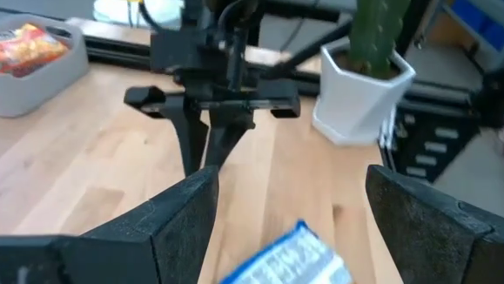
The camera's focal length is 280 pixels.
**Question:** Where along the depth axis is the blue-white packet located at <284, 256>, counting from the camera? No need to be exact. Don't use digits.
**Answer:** Thirty-one centimetres.

